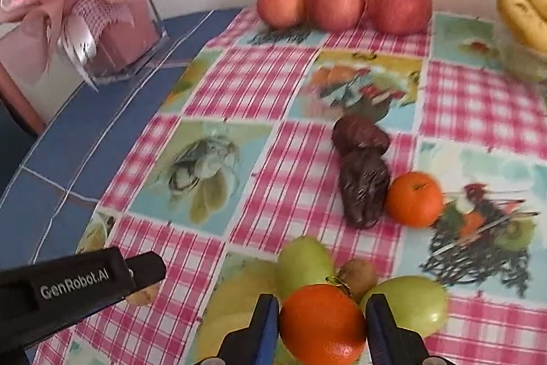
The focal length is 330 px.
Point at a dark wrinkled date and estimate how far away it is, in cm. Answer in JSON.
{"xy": [363, 177], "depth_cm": 22.1}
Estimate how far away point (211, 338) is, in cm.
21.1
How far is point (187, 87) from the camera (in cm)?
35.6
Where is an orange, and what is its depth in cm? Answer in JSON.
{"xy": [321, 326], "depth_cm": 11.6}
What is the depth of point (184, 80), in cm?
36.5
